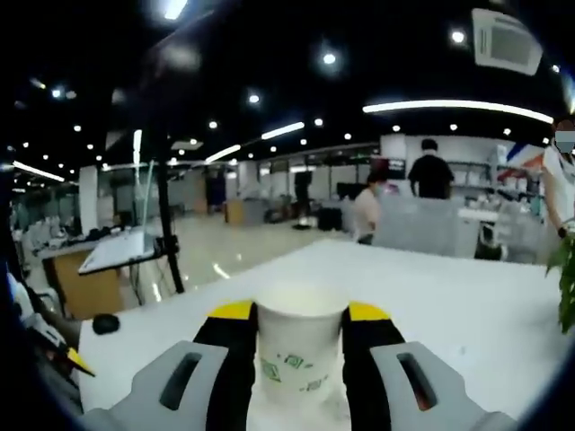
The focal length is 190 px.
Prompt: depth check: the floor at 211,260 vs the point at 308,230, which is farther
Response: The point at 308,230

Prompt: Need depth of the point at 376,185 from the camera. Report lengths in feet. No need to be exact.
Response: Around 7 ft

Prompt: Measure how much further back the point at 419,308 is relative to the point at 318,326. Report lengths in feet. No need to be exact.
Response: Around 1 ft

Prompt: Which one is closer to the lens, the point at 239,295 or the point at 266,254, in this image?
Response: The point at 239,295

